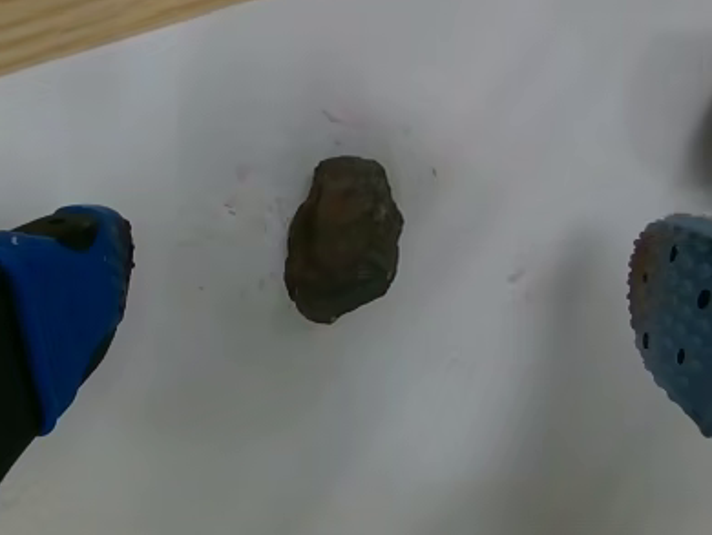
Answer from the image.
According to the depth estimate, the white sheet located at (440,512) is 169 mm from the camera.
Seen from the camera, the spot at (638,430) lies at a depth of 165 mm.
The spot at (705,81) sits 134 mm from the camera.
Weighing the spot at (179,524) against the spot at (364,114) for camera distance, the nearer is the spot at (364,114).
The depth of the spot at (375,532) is 170 mm.
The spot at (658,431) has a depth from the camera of 166 mm.
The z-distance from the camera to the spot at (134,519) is 162 mm.
